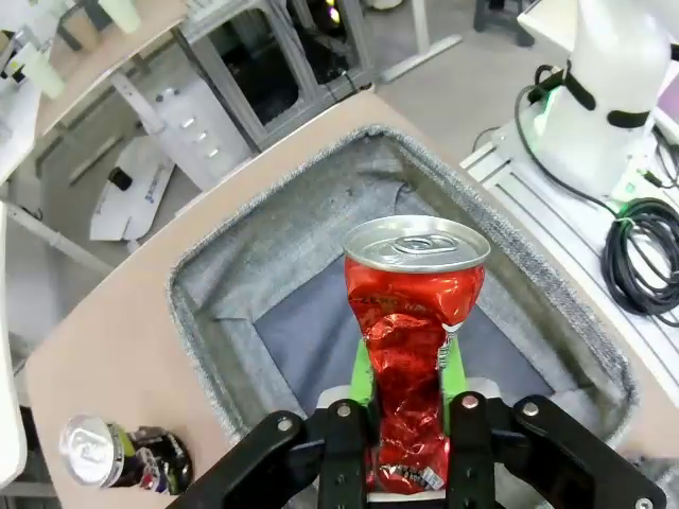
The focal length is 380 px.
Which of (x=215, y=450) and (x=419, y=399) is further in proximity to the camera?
(x=215, y=450)

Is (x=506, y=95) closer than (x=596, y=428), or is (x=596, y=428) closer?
(x=596, y=428)

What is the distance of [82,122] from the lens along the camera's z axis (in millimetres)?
2279

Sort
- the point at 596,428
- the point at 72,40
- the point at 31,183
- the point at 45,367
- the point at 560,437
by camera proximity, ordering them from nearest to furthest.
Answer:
the point at 560,437
the point at 596,428
the point at 45,367
the point at 72,40
the point at 31,183

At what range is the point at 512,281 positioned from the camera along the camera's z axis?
257mm

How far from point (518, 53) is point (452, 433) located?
1985mm

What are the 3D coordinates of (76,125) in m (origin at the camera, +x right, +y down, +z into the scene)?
(-1.978, -1.015, 2.290)

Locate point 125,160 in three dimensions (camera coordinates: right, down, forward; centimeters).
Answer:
(-116.6, -54.4, 182.2)

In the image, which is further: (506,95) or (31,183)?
(31,183)

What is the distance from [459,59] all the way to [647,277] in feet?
5.145

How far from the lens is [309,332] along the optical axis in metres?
0.316

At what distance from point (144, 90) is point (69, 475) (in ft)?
4.983

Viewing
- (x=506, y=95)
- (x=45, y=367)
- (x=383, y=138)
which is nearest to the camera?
(x=383, y=138)

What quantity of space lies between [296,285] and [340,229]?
62 millimetres

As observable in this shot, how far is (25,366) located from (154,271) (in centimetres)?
26.5

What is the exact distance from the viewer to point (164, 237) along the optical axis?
41.2 cm

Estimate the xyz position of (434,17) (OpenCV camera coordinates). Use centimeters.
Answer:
(51.3, -132.3, 176.1)

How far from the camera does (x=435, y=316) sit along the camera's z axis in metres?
0.116

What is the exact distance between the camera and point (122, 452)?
8.05 inches

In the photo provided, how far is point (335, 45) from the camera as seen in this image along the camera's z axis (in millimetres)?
1484

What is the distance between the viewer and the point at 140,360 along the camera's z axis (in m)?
0.353

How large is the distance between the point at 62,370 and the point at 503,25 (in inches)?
87.47

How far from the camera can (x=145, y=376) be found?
0.344 meters
